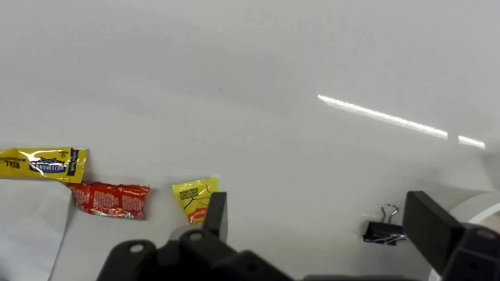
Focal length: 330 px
the red sachet at (111, 200) actual length	2.4 inches
the red sachet at (111, 200) width	1.1 inches
est. distance the red sachet at (111, 200) to the shorter yellow sachet at (194, 197)	2.7 inches
the black binder clip camera distance	12.1 inches
the longer yellow sachet at (50, 165) z distance from camera	10.3 inches
